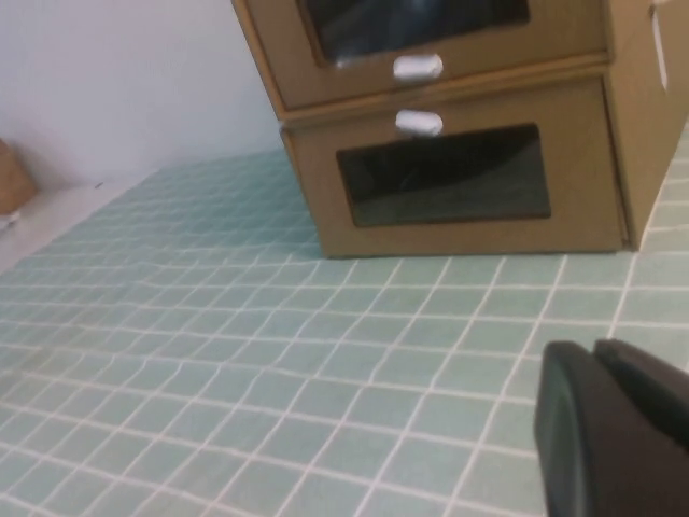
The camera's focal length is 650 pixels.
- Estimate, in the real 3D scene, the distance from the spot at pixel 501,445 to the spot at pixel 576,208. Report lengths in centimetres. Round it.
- About 19cm, straight-line.
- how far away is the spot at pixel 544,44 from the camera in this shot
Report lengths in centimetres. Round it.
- 41cm from the camera.
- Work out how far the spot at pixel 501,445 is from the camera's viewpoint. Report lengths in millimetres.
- The spot at pixel 501,445 sits about 356mm away.
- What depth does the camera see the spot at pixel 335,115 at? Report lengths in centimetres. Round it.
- Roughly 53cm.
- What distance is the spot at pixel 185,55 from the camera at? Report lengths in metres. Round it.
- Maybe 1.06m.
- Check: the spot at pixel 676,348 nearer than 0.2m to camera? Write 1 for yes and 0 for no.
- 0
